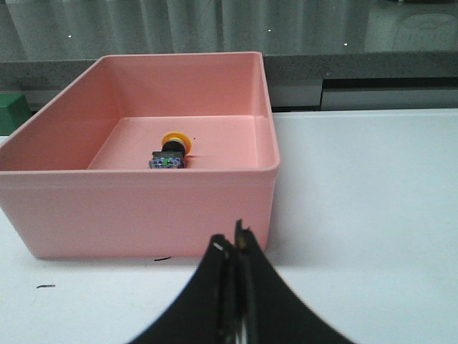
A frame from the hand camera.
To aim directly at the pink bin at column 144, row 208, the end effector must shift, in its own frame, down.
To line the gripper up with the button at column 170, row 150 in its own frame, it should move 7.4 cm left and 6.6 cm down.
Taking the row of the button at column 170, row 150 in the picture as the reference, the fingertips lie below it.
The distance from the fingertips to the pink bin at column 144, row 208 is 18.3 cm.
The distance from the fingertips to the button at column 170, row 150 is 32.7 cm.
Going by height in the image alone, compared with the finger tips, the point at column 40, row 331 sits lower.
